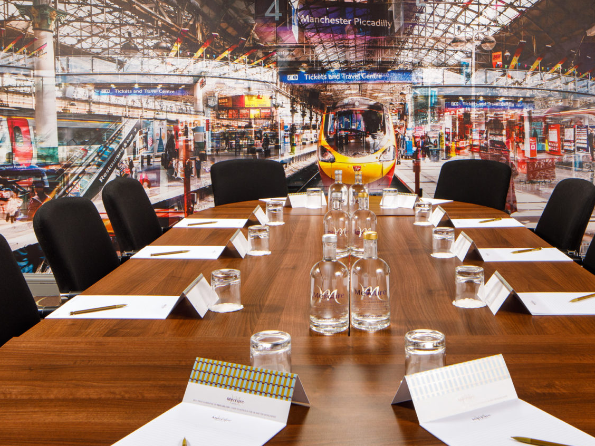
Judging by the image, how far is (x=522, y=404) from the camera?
1.21 metres

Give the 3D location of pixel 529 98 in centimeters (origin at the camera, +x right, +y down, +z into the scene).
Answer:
(197, -105, 533)

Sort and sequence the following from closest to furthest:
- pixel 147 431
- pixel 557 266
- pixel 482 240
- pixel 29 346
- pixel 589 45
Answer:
pixel 147 431
pixel 29 346
pixel 557 266
pixel 482 240
pixel 589 45

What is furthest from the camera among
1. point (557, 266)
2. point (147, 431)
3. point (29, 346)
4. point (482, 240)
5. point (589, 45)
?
point (589, 45)

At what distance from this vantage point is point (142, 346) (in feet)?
5.38

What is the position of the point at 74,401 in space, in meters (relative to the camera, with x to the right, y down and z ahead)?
(-0.43, 0.35, 1.31)

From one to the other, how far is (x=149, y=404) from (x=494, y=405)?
0.67 metres

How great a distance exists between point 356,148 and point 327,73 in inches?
27.4

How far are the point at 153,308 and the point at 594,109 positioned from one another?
14.9ft

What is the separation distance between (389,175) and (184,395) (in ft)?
14.9

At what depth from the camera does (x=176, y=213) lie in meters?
5.71

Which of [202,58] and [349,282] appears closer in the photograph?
[349,282]

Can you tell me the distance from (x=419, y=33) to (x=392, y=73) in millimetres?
402

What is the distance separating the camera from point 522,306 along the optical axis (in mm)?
1819

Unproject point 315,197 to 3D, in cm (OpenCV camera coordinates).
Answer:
(13, -17, 438)

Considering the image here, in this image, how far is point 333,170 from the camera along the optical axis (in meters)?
5.78

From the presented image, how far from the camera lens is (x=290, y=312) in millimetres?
1896

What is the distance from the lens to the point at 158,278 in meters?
2.40

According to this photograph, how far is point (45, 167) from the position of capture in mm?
5682

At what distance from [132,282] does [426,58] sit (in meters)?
3.89

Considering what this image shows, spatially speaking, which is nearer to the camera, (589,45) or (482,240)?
(482,240)

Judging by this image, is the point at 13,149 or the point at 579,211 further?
the point at 13,149

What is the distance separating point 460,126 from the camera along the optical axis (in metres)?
5.49
